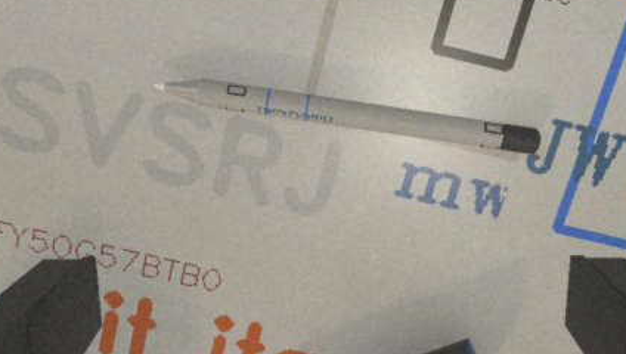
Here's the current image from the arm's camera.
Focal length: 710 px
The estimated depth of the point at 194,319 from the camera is 23.9 centimeters.
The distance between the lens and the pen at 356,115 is 20.7 centimeters.
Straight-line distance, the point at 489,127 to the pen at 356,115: 4.0 centimeters.
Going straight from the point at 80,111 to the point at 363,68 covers 8.8 centimeters.
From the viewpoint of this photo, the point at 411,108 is 21.5 centimeters away.
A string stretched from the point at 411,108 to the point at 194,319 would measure 10.1 centimeters.
